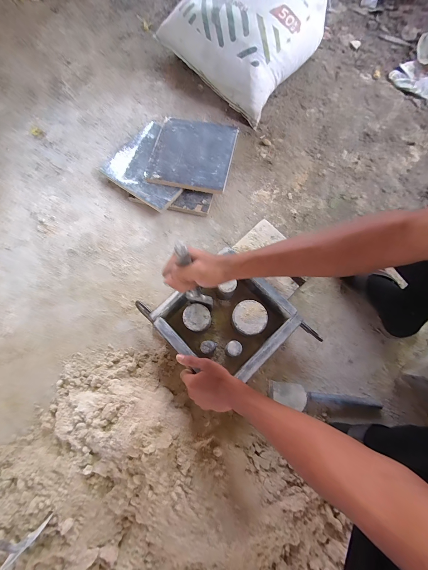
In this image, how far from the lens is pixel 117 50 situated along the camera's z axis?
2.957 feet

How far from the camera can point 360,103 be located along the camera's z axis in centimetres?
81.2

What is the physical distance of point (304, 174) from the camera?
748 millimetres

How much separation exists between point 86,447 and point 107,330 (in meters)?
0.254

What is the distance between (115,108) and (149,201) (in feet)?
1.365

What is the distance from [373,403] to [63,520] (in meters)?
0.688

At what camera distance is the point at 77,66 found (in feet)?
2.900

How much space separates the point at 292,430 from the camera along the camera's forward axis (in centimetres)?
31.3

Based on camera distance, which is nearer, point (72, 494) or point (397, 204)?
point (72, 494)

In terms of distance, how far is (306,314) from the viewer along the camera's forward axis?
0.640 metres

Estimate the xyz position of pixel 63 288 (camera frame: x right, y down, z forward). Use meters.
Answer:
(-0.413, 0.010, 0.656)

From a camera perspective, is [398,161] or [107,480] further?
[398,161]

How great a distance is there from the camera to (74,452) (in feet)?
1.599

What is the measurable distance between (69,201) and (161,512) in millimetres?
802

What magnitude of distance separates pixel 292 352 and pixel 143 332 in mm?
388

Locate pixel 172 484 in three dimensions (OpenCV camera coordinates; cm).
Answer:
(-7.9, 38.1, 45.7)

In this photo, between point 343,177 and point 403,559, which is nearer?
point 403,559

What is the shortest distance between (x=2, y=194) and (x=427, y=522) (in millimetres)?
1081

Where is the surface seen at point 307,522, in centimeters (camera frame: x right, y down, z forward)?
(18.9, 48.0, 48.3)

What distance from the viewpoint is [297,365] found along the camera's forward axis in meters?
0.603

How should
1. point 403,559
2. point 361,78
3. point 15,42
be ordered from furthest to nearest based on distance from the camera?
1. point 15,42
2. point 361,78
3. point 403,559

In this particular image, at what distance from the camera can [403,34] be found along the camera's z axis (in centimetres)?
93.8

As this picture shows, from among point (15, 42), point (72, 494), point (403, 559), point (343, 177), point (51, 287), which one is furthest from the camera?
point (15, 42)
